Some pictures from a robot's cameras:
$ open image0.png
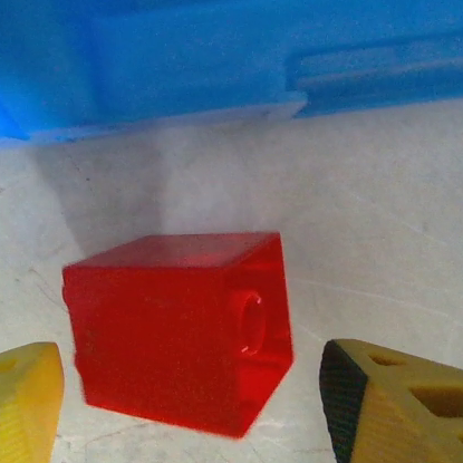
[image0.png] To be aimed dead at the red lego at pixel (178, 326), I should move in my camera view up.
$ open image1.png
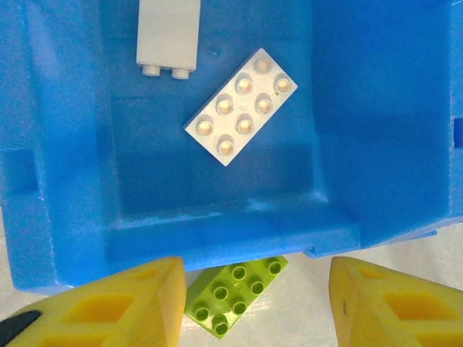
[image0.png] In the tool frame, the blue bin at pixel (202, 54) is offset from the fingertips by 1 mm to the right, 64 mm up and 6 mm back.
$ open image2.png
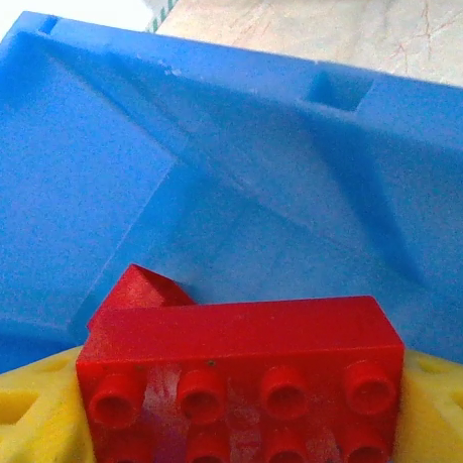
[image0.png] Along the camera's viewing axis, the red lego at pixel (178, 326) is 85 mm out.
